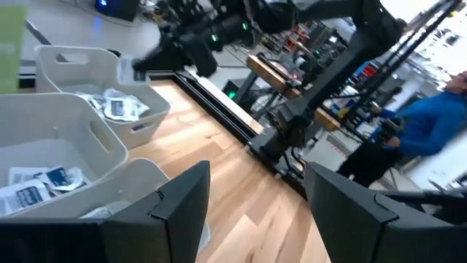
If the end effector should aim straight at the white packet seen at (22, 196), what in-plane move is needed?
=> 24.7 cm left and 9.9 cm down
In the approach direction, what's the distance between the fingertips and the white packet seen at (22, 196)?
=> 12.3 cm
